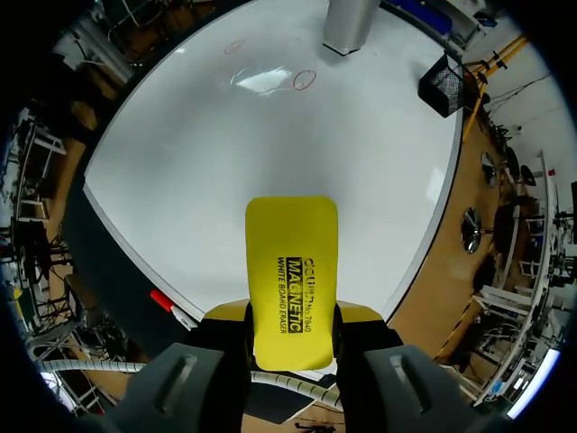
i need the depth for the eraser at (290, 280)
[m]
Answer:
roughly 0.089 meters
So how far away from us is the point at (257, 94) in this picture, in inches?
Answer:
roughly 8.5 inches
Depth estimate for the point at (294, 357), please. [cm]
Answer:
roughly 8.5 centimeters
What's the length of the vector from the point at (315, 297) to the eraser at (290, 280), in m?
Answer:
roughly 0.015 meters
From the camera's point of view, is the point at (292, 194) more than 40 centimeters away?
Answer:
nope
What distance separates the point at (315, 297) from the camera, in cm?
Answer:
roughly 8.9 centimeters
